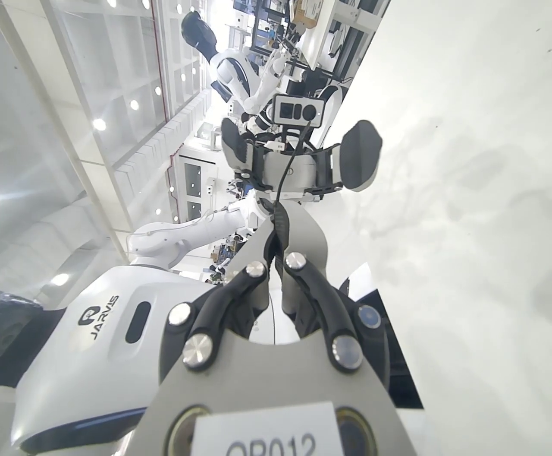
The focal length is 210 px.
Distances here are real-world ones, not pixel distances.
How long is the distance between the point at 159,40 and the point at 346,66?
15.112 ft

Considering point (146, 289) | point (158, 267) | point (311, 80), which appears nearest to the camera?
point (146, 289)

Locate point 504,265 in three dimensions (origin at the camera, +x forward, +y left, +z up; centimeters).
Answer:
(16.1, -18.8, -4.0)

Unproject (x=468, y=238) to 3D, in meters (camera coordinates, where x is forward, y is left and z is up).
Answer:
(0.190, -0.185, -0.021)

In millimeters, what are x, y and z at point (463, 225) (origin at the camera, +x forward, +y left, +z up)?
(197, -187, -8)

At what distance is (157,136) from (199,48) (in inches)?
156.79

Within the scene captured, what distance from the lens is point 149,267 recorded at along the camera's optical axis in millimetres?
468

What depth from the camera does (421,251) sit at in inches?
9.19

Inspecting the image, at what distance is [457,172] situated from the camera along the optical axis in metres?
0.211

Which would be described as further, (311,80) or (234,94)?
(311,80)

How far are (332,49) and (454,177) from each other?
2798mm

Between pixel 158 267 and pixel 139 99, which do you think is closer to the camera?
pixel 158 267

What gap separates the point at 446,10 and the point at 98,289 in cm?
73.6

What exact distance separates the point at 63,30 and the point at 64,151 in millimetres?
1668

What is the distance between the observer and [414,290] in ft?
0.762

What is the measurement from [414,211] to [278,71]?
137.2cm

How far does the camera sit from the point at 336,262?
168.6 centimetres

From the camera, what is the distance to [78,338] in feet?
1.039

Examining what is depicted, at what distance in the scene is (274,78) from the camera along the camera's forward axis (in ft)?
4.226

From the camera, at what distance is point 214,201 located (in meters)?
6.022

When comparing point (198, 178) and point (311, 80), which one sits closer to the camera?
point (311, 80)

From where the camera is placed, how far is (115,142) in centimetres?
390.8

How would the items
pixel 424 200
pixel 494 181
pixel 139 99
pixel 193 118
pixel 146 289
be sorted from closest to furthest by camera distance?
pixel 494 181
pixel 424 200
pixel 146 289
pixel 139 99
pixel 193 118
